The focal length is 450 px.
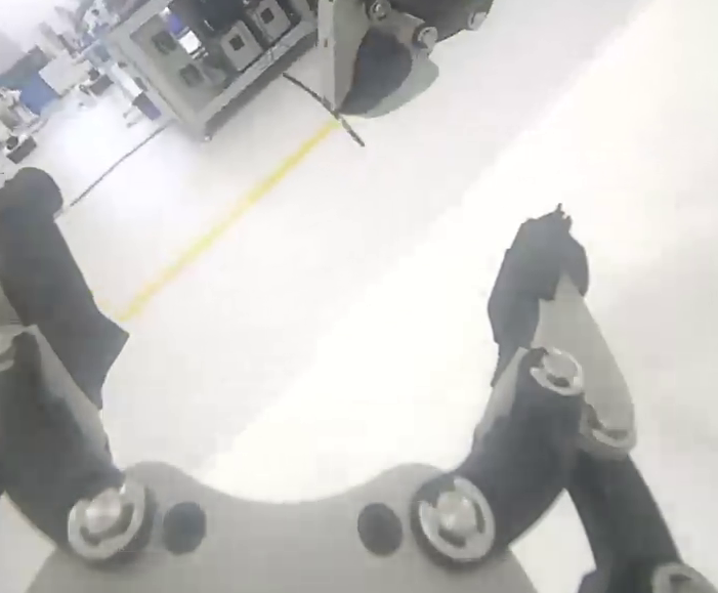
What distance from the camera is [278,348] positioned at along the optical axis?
1503 mm

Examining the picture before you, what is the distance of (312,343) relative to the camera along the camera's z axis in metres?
1.441

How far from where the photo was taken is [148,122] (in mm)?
4161

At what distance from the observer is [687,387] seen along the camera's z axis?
32.9 cm

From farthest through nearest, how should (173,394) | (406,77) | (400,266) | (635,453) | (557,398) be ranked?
(173,394), (400,266), (635,453), (406,77), (557,398)

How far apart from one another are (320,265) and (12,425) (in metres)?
1.568

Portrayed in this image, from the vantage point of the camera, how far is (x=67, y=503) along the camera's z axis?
65 mm

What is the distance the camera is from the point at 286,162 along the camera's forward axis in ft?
7.244

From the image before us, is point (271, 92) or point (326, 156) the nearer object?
point (326, 156)

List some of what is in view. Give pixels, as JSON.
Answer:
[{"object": "black zip tie", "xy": [304, 87]}]

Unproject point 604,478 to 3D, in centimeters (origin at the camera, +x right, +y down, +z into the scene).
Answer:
(4.0, 2.9, 9.2)

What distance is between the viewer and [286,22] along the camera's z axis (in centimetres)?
287.2

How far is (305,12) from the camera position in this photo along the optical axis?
286.6 centimetres

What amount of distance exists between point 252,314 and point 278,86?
1.976 metres

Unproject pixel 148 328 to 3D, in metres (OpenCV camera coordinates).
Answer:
(-0.924, 0.130, 1.934)

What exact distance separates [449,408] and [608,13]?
189.1cm

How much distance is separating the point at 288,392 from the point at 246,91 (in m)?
3.240

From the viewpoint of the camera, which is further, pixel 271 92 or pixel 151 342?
pixel 271 92
